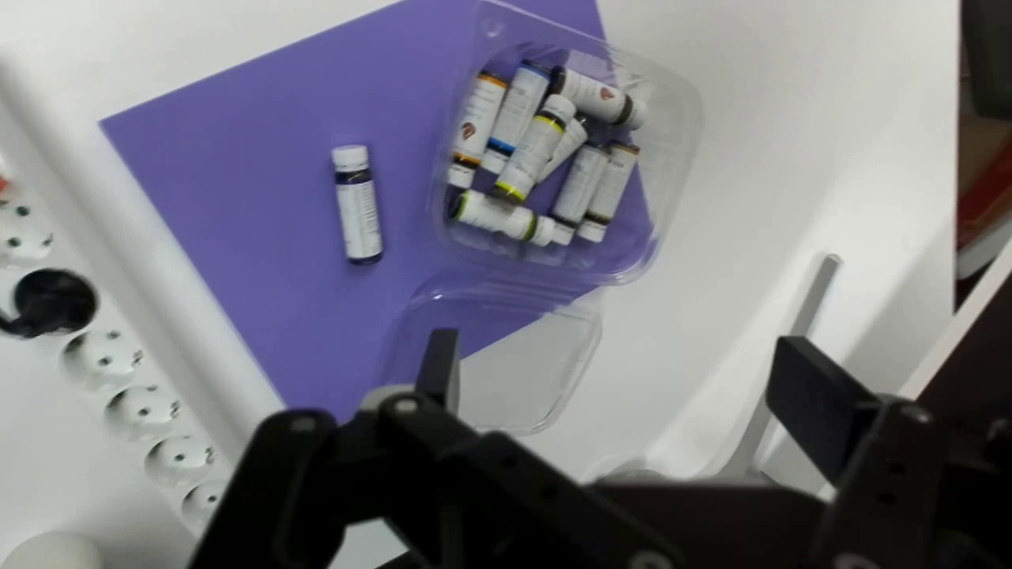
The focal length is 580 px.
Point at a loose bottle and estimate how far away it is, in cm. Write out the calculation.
Location: (360, 210)
Edges: (348, 145), (366, 261)
Span in the image = √((366 - 348)² + (261 - 145)²) = 117 px
Actual span ≈ 7.7 cm
Depth = focal length · actual span / span in the image = 580 · 7.7 / 117 = 38.2 cm
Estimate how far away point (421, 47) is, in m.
0.384
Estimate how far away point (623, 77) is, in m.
0.444
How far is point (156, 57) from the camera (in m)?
0.335
